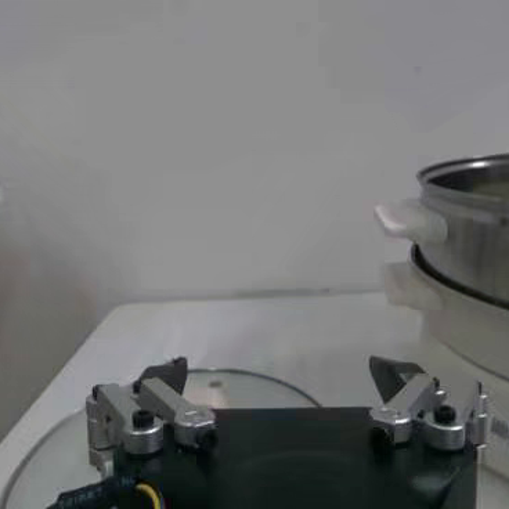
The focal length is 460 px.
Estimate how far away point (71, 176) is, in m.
0.691
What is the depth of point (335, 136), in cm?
64.6
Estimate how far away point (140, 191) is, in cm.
69.1
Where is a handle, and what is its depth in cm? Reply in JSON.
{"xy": [410, 221], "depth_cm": 34.8}
